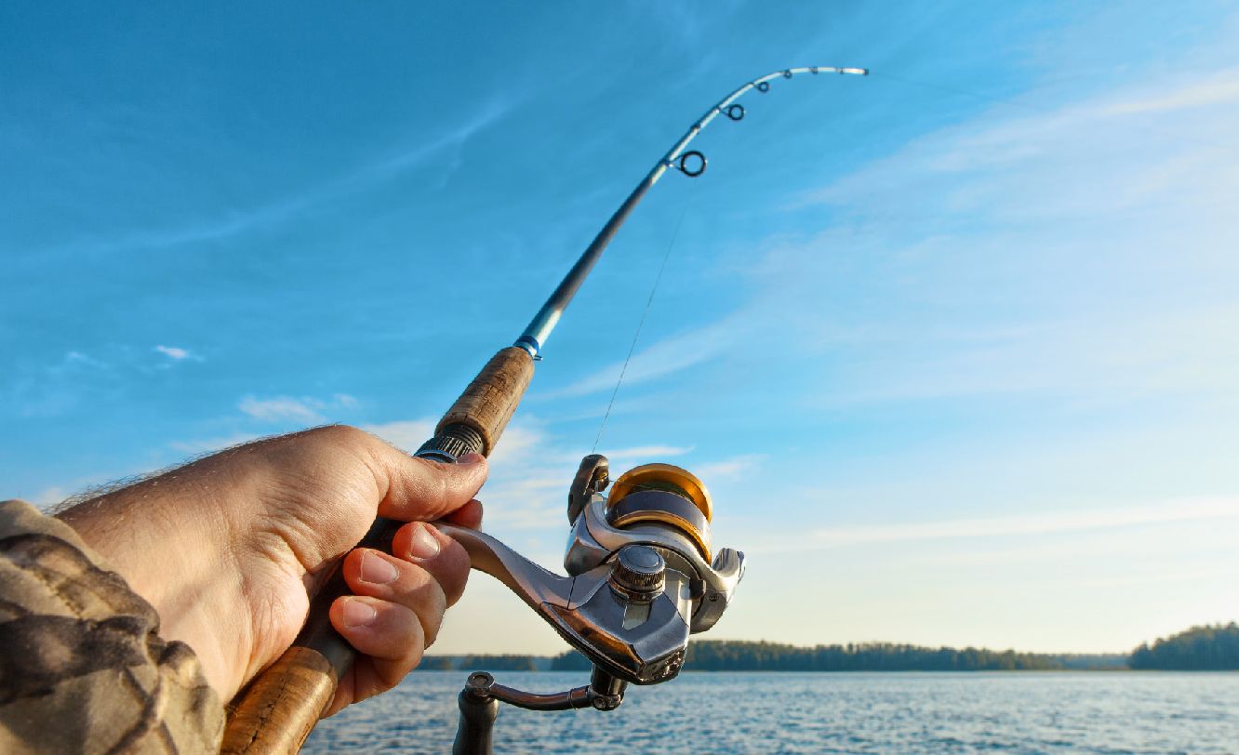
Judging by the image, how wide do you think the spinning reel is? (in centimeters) 12.4
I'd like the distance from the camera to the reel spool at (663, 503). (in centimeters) 54.2
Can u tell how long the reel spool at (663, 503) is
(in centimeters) 5.2
